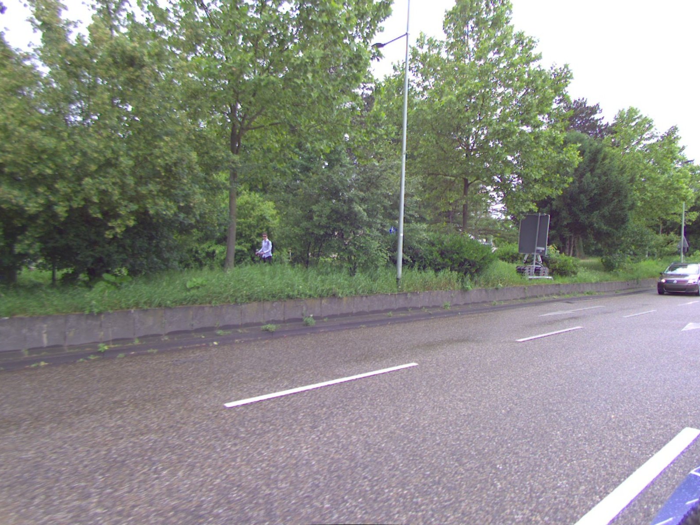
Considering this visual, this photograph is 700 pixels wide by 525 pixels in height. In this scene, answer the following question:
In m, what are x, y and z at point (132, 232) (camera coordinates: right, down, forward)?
(-4.10, -0.54, 8.26)

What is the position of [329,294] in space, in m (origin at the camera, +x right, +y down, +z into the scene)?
(-0.49, 0.73, 10.39)

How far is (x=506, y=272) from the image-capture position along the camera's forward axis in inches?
613

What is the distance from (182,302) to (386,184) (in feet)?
24.8

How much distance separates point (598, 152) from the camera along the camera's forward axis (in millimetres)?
22632

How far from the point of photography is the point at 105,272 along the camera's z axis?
8.43 metres

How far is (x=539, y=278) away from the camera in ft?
57.0

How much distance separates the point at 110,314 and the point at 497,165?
493 inches

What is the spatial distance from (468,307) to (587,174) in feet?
44.8

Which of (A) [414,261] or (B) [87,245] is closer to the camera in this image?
(B) [87,245]

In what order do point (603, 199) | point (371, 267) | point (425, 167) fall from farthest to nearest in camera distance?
point (603, 199) > point (425, 167) > point (371, 267)

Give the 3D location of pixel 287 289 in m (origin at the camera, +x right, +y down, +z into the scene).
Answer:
(-1.37, 0.57, 9.63)

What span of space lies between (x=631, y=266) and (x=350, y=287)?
70.0 ft

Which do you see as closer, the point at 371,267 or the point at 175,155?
the point at 175,155

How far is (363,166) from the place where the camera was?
475 inches

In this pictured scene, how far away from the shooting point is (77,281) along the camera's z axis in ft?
27.8

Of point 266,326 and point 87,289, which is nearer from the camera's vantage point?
point 87,289

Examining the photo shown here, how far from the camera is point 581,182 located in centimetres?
2152

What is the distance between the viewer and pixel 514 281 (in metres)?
15.9

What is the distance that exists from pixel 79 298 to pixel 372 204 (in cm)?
692

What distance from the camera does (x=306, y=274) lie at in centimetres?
1100

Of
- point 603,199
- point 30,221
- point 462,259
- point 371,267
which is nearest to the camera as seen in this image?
point 30,221

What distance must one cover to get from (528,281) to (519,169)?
4159 millimetres
